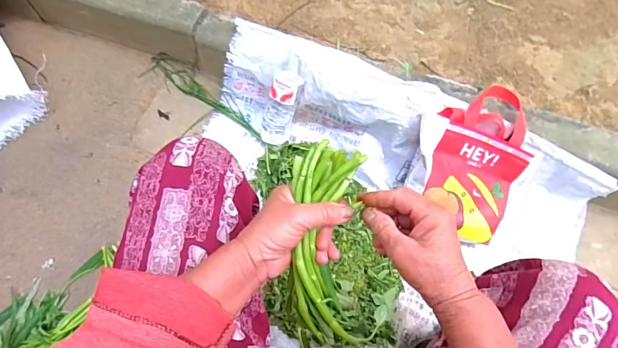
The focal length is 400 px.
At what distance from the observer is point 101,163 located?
85.8cm

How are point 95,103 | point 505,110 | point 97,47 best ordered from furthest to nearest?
point 97,47 → point 95,103 → point 505,110

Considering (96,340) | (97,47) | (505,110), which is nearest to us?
(96,340)

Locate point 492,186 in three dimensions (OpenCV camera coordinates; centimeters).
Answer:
(36.3, 2.6, 81.4)

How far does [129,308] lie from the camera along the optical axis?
311mm

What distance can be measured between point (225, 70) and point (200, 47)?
82 millimetres

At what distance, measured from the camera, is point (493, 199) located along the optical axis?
0.812m

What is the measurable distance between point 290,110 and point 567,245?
2.093ft

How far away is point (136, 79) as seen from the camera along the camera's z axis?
95.6 centimetres

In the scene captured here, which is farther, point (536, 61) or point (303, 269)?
point (536, 61)

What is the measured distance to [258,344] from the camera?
1.354 feet

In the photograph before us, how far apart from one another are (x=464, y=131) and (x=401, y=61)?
25.8cm

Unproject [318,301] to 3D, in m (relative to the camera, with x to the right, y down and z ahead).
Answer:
(0.009, 0.125, 0.390)

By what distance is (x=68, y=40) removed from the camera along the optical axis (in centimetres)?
99.8

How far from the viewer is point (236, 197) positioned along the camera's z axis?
1.421 ft

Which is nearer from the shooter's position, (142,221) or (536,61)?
(142,221)

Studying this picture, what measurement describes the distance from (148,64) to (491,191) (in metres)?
0.837

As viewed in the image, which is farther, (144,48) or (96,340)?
(144,48)

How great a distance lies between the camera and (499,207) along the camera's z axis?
0.813 meters

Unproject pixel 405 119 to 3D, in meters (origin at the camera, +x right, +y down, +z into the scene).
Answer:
(0.197, -0.111, 0.831)

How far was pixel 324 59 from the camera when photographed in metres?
0.840

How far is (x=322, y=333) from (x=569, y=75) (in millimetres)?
880

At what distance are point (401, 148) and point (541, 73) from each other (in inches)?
15.42
